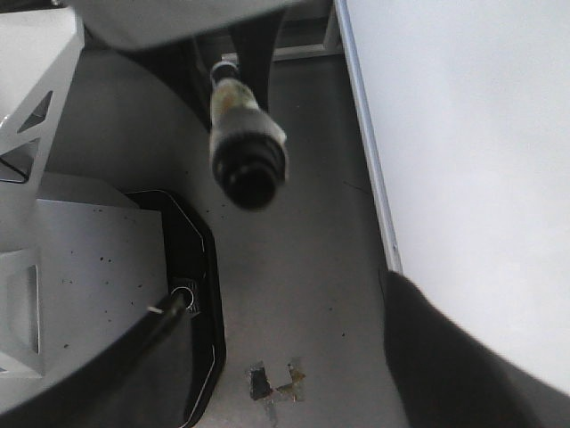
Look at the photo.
Query: quick q: the spot at column 264, row 370 under 40 cm from the cam? Reply YES or NO.
Result: NO
Query: What's the difference between how far the spot at column 225, row 393 is and how far the spot at column 439, row 380 is from the camera? In centimeters, please.
Result: 93.2 cm
Query: Range to the spot at column 452, row 123? In centimeters, please.
Result: 39.4 cm
Query: The spot at column 174, row 394 — depth? In centimeters, please.
Result: 9.7 cm
Query: I'd like the distance from the camera to the spot at column 215, row 294. In centimeters, please.
Result: 102.4 cm
